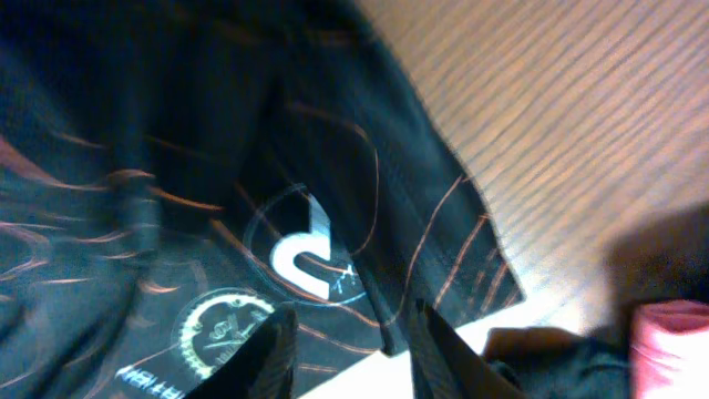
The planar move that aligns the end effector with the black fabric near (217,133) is 41 millimetres to the left and 44 millimetres up.
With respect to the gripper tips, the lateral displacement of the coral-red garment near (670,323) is 105 millimetres to the right.
